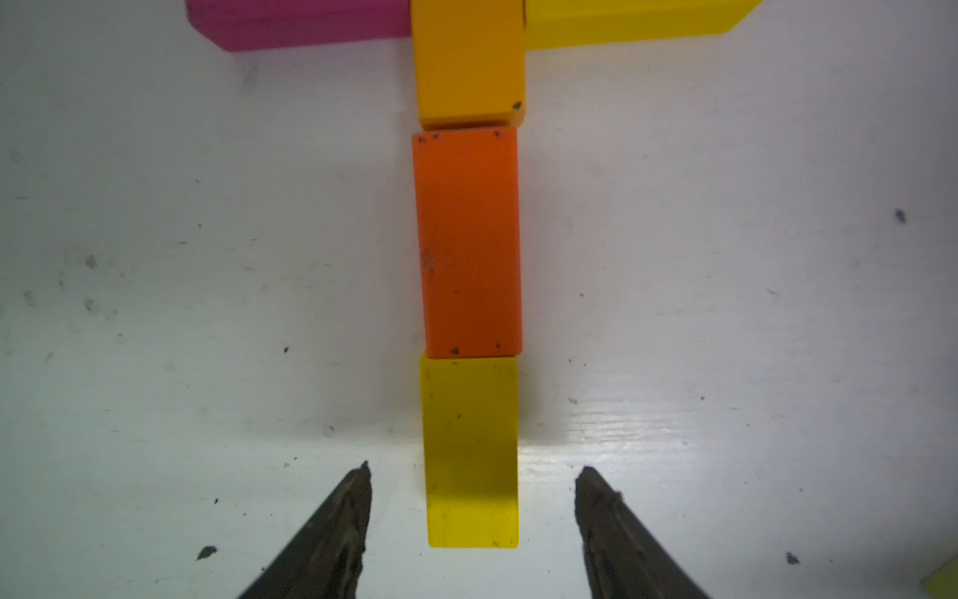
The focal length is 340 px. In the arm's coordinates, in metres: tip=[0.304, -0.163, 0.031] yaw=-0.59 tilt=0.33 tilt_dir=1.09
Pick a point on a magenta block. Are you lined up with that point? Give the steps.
Magenta block: at (295, 23)
Going straight down, the gripper lands at: (475, 460)
Gap right in the image ≈ -0.048 m
Gap up in the image ≈ 0.120 m
Image right, in the arm's axes = (cos(yaw), sin(yaw)) = (cos(-0.59), sin(-0.59)) = (0.831, -0.556)
Image up, in the arm's axes = (-sin(yaw), cos(yaw)) = (0.556, 0.831)
Move = gap right × image right + gap up × image up = -0.048 × (0.831, -0.556) + 0.120 × (0.556, 0.831) = (0.027, 0.126) m
Target = tip + move = (0.304, -0.163) + (0.027, 0.126) = (0.331, -0.037) m
Distance to move = √(0.027² + 0.126²) = 0.129 m
Lined up (within 0.02 m)? 0.129 ≥ 0.02, so no
